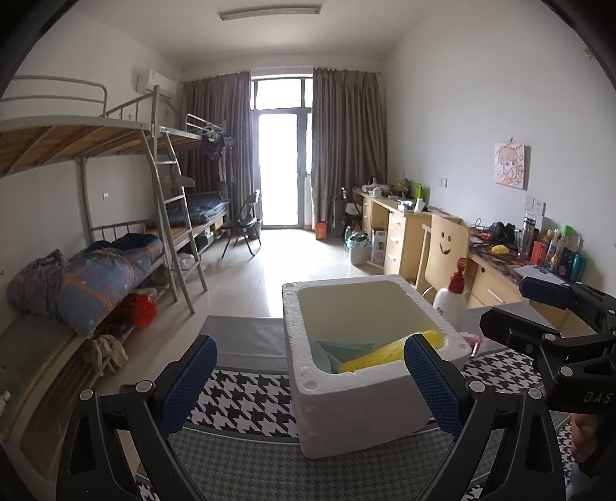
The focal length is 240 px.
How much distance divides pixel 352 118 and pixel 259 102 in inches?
59.57

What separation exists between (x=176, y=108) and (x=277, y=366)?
13.753 feet

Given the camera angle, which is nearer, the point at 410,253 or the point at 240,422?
the point at 240,422

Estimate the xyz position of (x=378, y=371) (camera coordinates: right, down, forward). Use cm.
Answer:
(5.6, 8.4, 17.5)

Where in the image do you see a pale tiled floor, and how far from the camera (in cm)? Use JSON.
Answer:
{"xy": [246, 281], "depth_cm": 225.0}

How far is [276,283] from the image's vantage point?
2.25 metres

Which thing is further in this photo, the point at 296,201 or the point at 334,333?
the point at 296,201

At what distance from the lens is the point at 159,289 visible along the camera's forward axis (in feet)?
6.04

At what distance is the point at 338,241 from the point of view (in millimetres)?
3337

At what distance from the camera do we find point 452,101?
4.838 feet

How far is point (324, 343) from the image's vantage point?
0.34 metres

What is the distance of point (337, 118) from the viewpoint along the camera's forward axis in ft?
10.17

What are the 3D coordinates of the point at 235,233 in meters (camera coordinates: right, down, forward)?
(-1.106, -0.518, 3.403)

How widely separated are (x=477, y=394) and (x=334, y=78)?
4096 mm

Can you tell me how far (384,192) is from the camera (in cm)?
272.0

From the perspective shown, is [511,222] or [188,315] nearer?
[511,222]

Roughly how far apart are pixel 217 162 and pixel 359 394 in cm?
359.5

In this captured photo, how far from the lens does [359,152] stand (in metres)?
3.34

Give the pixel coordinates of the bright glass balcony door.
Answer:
(281, 166)
